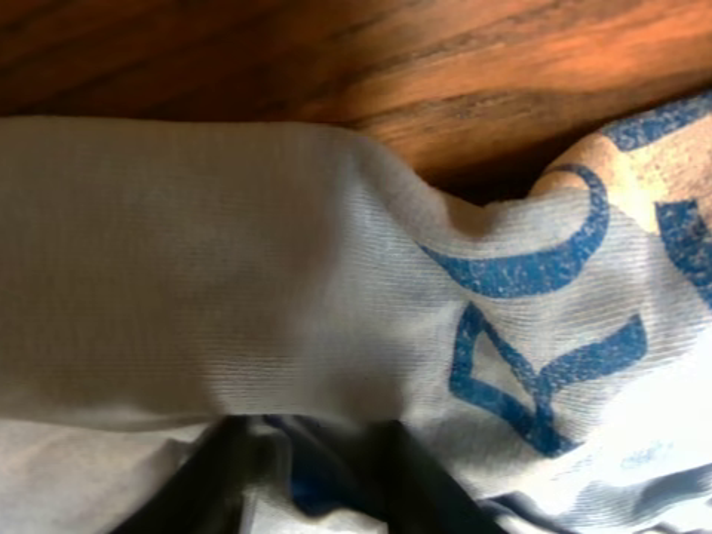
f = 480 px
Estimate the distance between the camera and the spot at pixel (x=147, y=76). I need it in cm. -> 6.9
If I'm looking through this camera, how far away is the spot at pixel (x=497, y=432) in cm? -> 8.6
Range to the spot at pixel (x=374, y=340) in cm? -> 7.8
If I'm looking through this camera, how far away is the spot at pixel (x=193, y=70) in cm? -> 7.0
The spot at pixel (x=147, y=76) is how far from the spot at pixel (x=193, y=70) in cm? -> 0.7
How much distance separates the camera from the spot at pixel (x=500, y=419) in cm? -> 8.5
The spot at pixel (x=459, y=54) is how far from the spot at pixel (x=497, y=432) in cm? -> 6.3
